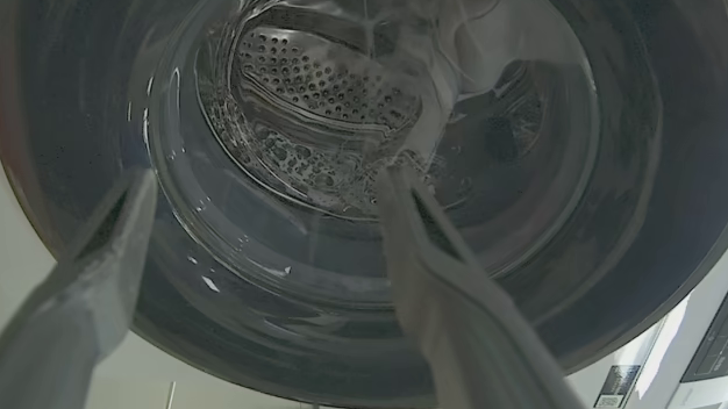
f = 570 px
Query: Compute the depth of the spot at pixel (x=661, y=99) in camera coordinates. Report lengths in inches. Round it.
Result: 13
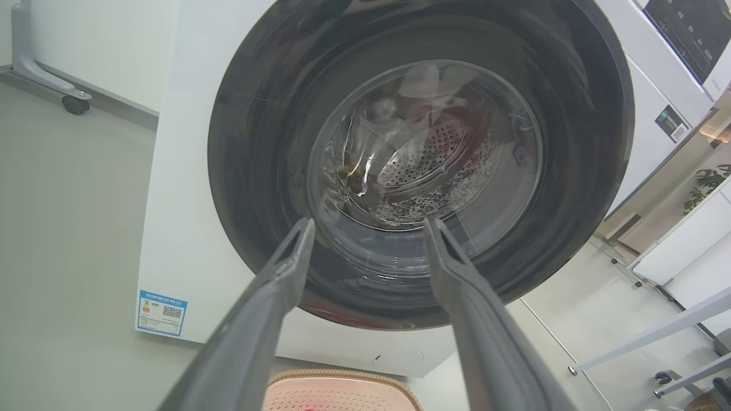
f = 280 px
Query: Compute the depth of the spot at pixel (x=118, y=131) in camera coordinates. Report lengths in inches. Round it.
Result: 33
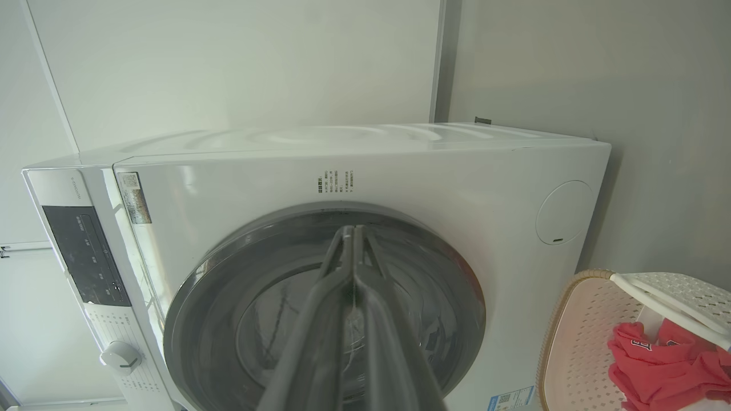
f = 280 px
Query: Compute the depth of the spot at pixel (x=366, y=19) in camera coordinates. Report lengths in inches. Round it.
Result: 28
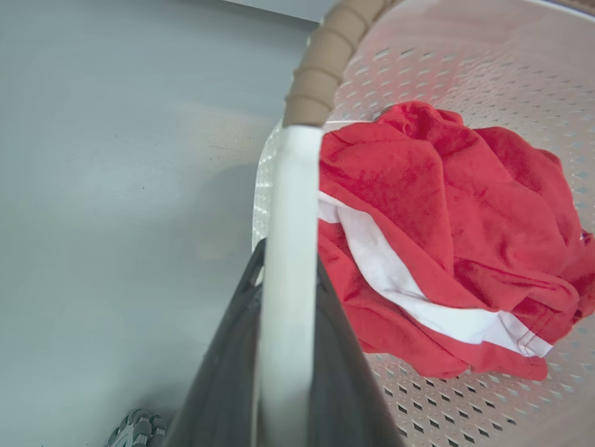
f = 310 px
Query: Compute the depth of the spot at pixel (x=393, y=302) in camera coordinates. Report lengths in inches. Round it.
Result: 7
